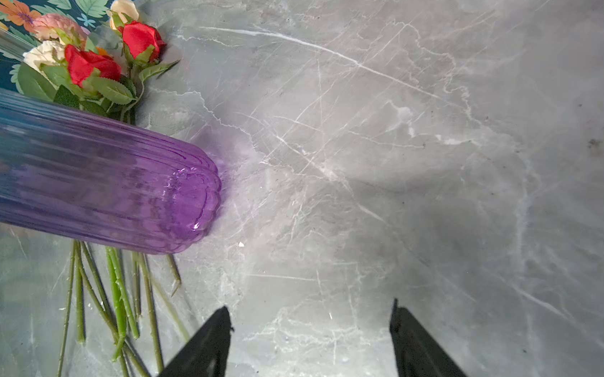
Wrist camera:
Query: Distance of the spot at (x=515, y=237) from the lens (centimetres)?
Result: The spot at (x=515, y=237) sits about 13.9 centimetres away.
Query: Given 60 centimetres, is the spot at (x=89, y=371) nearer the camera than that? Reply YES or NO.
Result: YES.
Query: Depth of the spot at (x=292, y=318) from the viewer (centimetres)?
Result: 18.9 centimetres, roughly.
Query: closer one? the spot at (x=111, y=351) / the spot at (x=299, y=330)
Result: The closer one is the spot at (x=299, y=330).
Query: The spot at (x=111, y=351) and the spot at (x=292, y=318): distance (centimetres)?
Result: Roughly 22.9 centimetres.
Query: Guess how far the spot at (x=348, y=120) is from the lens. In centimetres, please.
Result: About 20.7 centimetres.
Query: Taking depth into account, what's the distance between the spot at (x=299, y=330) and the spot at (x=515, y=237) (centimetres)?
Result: Close to 15.4 centimetres.
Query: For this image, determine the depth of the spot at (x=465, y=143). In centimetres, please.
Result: About 16.3 centimetres.
